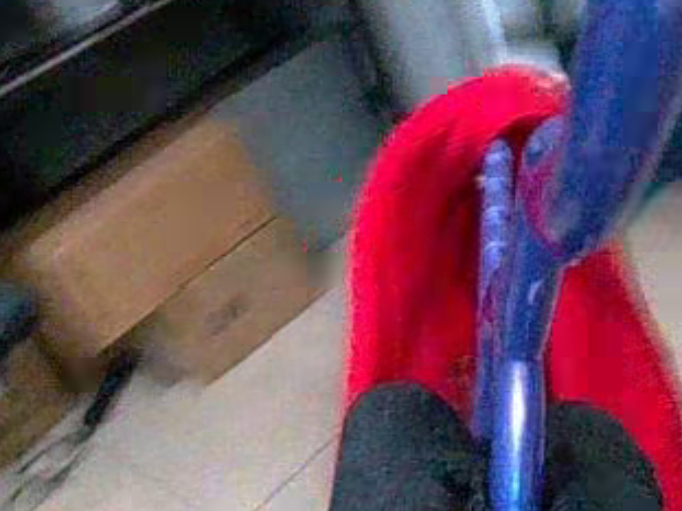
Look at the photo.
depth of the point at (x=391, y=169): 135 millimeters
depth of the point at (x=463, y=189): 132 millimeters
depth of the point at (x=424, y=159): 133 millimeters
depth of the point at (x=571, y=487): 71 millimeters
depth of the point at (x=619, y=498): 70 millimeters
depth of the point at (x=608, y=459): 76 millimeters
